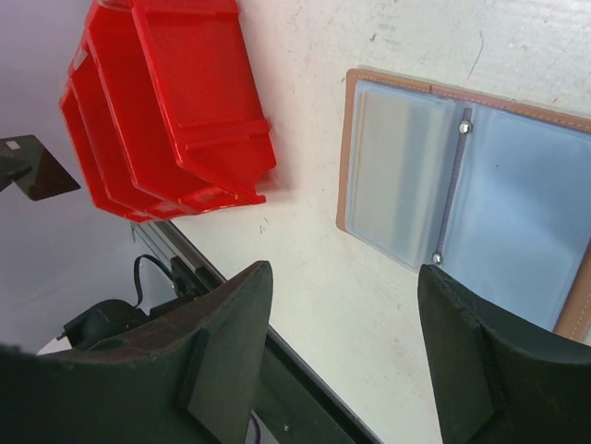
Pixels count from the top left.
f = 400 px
gap fingertips the thin credit card: 17.7 inches
